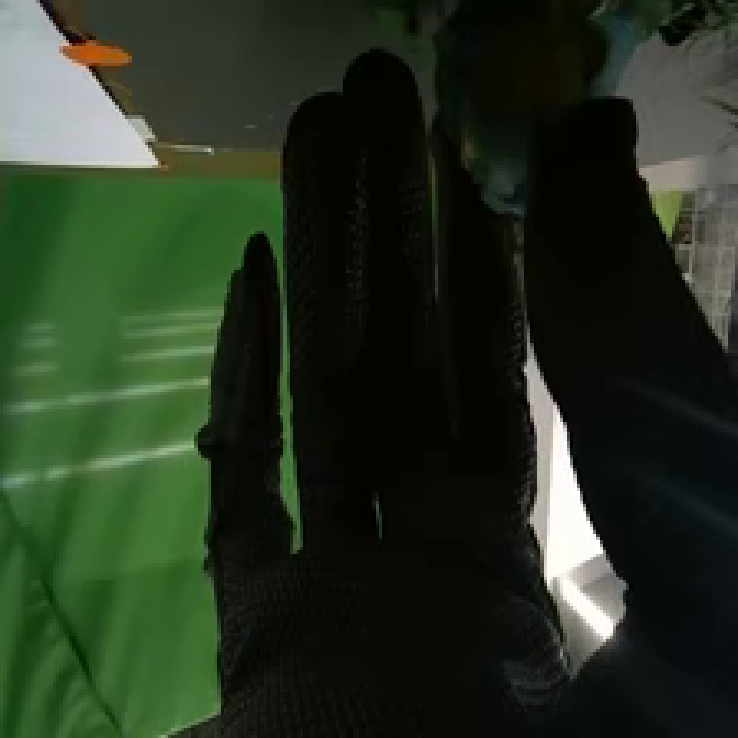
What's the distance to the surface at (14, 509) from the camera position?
41.7 in

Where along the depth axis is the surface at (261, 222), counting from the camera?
48.6 in

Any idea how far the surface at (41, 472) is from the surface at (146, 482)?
10.6 in

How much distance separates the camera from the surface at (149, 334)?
45.1 in

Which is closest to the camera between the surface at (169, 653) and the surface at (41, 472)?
the surface at (41, 472)

